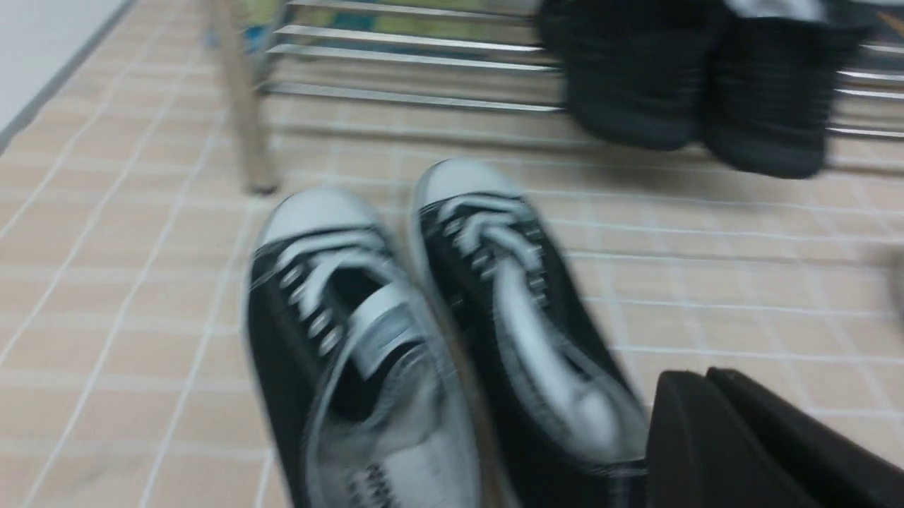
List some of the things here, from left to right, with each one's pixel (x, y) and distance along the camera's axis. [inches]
black and white sneaker: [361, 387]; 10.0 in
black and white sneaker: [571, 430]; 10.5 in
black shoe: [634, 70]; 15.3 in
black shoe: [770, 94]; 14.9 in

